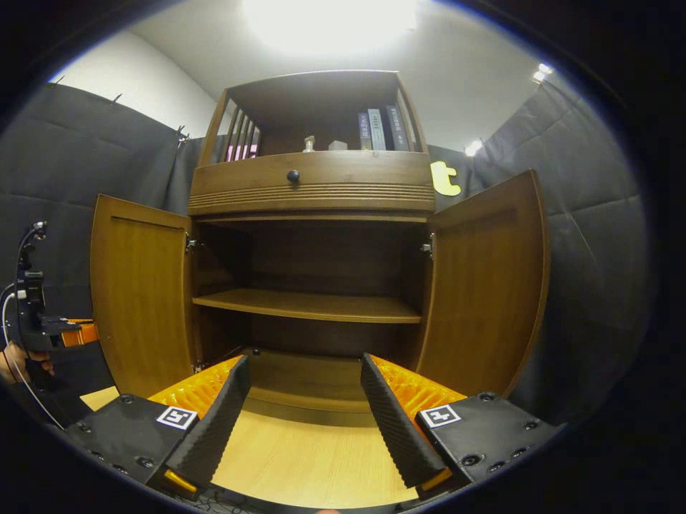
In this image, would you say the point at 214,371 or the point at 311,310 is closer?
the point at 214,371

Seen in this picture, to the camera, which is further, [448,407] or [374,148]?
[374,148]

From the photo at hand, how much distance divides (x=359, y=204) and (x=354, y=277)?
1.317ft

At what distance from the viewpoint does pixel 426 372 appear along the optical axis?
0.37 metres

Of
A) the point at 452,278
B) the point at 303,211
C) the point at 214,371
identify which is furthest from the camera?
the point at 303,211

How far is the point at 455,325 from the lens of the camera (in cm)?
30.2

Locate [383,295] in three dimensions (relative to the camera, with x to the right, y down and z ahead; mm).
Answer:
(140, 149, 764)

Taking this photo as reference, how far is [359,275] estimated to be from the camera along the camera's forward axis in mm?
776

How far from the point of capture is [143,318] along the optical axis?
310mm

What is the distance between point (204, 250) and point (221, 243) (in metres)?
0.08

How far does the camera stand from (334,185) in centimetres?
43.2

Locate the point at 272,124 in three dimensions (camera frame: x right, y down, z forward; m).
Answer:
(-0.265, -0.631, 0.772)

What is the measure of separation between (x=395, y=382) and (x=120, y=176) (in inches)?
49.17

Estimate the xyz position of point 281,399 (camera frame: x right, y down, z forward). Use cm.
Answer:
(-13.3, 39.7, 44.5)

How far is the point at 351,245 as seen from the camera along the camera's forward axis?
0.78 metres

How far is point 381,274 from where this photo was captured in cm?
77.2

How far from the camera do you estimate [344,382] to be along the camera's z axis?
0.58 metres

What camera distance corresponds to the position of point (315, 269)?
79.3 centimetres

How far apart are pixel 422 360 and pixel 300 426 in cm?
36.7

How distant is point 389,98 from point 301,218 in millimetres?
600

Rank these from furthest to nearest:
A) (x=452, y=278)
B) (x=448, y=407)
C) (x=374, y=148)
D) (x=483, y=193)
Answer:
(x=374, y=148), (x=452, y=278), (x=483, y=193), (x=448, y=407)

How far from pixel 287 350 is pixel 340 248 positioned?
19.14 inches

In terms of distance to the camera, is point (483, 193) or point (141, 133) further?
point (141, 133)
